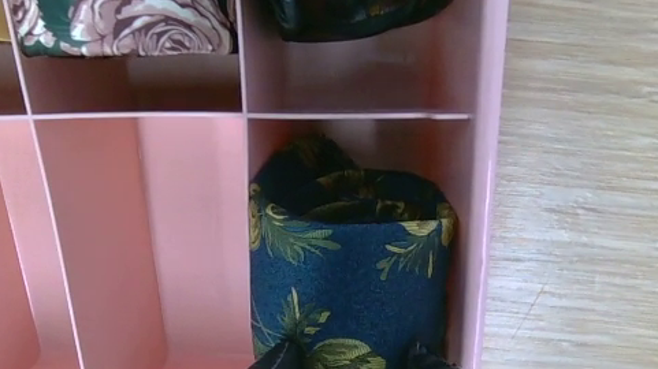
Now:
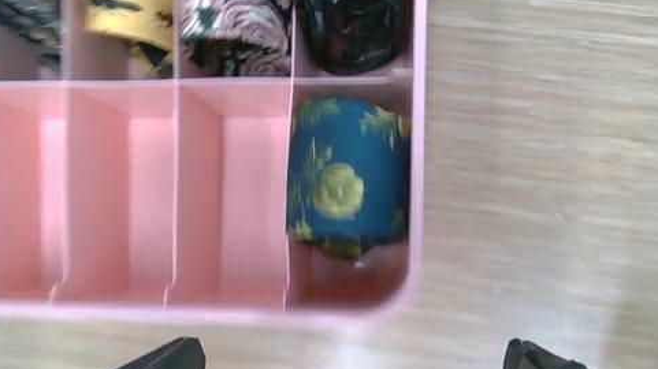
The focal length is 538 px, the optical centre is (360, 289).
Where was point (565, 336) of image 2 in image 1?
out of view
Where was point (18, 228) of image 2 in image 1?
out of view
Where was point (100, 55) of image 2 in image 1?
out of view
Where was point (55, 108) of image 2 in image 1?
out of view
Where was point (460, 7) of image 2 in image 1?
out of view
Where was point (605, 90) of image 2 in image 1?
out of view
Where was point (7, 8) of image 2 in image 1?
out of view
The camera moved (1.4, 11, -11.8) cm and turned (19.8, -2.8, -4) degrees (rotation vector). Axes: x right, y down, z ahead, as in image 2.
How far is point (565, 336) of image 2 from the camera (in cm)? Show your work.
Match in image 1: out of view, so can't triangulate
Depth ~ 32.5 cm
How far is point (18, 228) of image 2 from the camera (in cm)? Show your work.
Match in image 1: out of view, so can't triangulate
Depth ~ 33.6 cm
